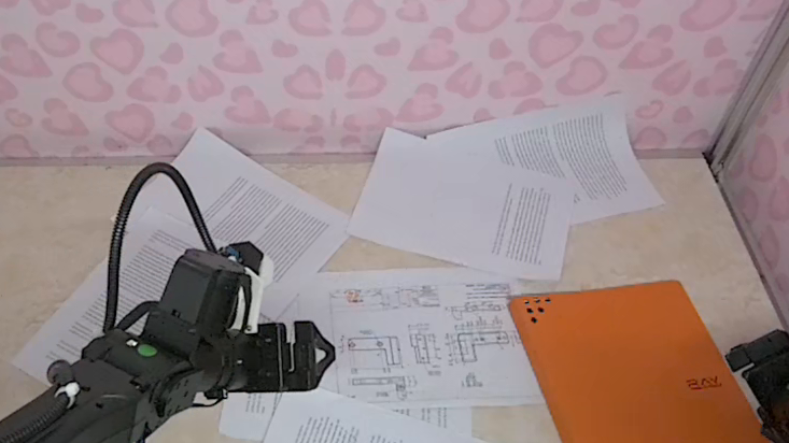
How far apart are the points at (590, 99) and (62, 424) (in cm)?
93.4
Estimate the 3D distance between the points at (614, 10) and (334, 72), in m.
0.384
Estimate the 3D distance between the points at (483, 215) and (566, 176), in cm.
16.0
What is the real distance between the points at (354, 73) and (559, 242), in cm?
37.4
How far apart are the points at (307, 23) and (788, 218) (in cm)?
71.9
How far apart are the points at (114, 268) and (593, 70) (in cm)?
79.1
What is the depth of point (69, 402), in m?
0.561
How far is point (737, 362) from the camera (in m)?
0.890
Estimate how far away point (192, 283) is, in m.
0.679
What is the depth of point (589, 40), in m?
1.112
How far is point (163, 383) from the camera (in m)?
0.615
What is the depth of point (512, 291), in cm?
107.7
